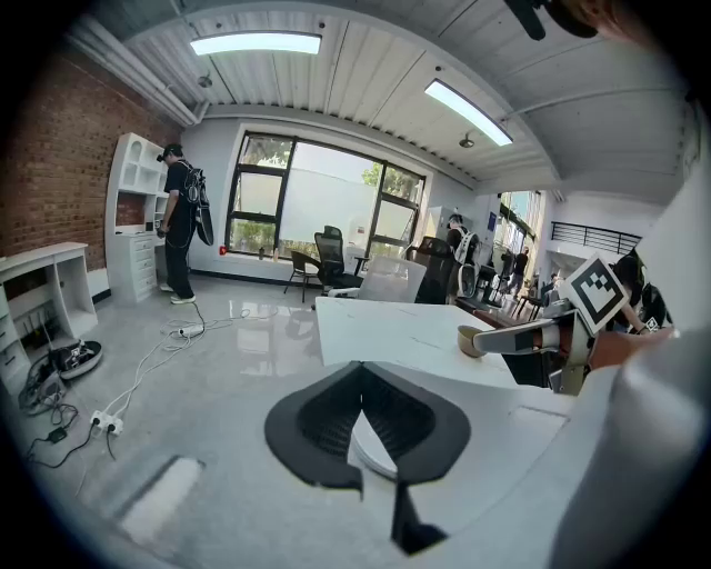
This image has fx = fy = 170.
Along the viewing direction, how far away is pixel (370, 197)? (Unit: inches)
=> 115.4 inches
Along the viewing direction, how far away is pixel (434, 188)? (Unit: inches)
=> 114.4 inches
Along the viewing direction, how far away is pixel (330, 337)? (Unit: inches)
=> 14.3 inches
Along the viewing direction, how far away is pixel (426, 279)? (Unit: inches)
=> 60.7 inches
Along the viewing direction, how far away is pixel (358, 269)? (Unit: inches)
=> 94.5 inches
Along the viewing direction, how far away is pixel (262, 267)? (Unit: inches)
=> 97.7 inches
